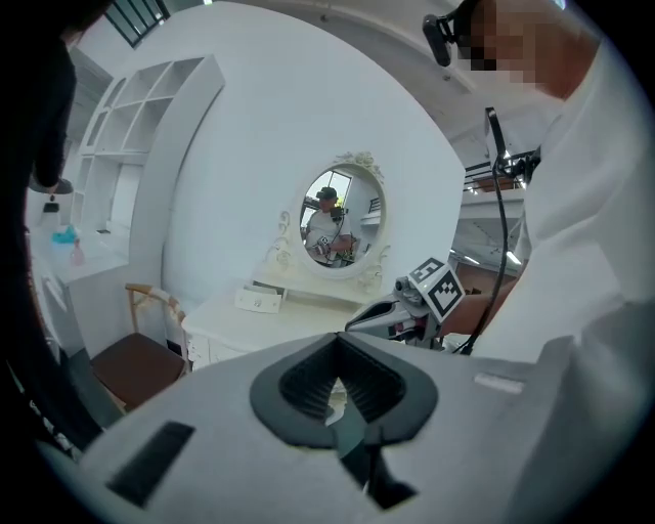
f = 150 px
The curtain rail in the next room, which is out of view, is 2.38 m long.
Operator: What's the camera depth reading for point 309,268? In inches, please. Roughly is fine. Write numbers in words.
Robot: thirty-three inches
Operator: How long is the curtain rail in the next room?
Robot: 2.38 m
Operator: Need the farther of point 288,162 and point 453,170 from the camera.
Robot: point 453,170
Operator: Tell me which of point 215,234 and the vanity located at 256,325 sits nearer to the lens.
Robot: the vanity located at 256,325
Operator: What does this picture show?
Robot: A wide-angle view past a dark gripper shows a white dressing table with an ornate oval mirror, a wooden chair, built-in shelves and a person in white on the right.
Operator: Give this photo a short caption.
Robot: Gripper view of a white vanity
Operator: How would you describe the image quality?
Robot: The room is brightly lit, but the fisheye lens bends straight lines and darkens the corners.
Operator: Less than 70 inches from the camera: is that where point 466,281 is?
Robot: no
